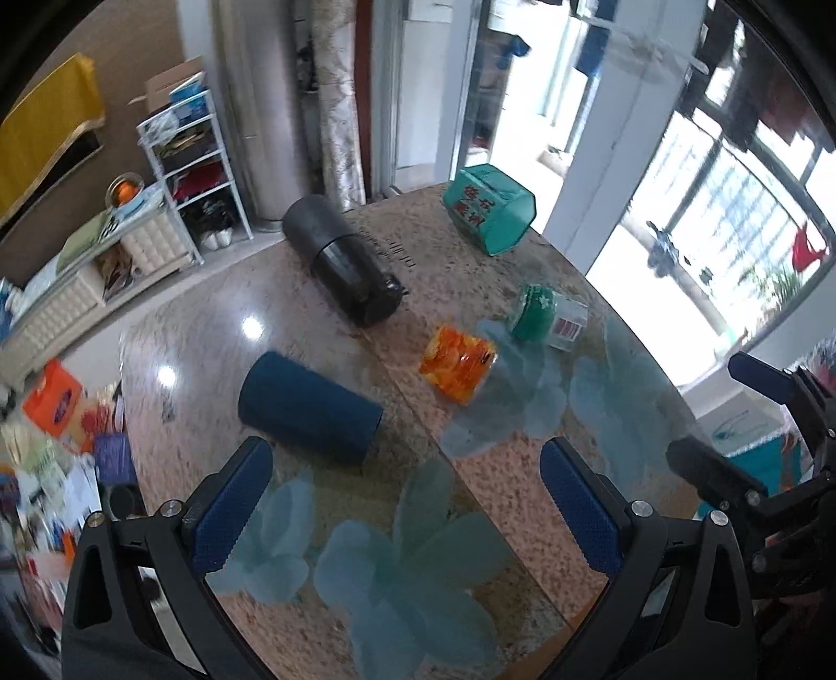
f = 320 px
Operator: Teleop here, how wide is the black cup seen at [343, 262] so I can set the jaws?
Robot: 2.7 inches
Operator: What's the depth of the speckled table seen at [497, 471] in this frame?
Robot: 11.4 inches
Operator: Could you work out the distance between the dark blue cup seen at [309, 414] and the teal hexagonal cup seen at [491, 210]?
Robot: 12.2 inches
Operator: When you look at this picture and think about how far things are from the camera, which would you say is nearer, the teal hexagonal cup seen at [491, 210] or the dark blue cup seen at [309, 414]?
Robot: the dark blue cup
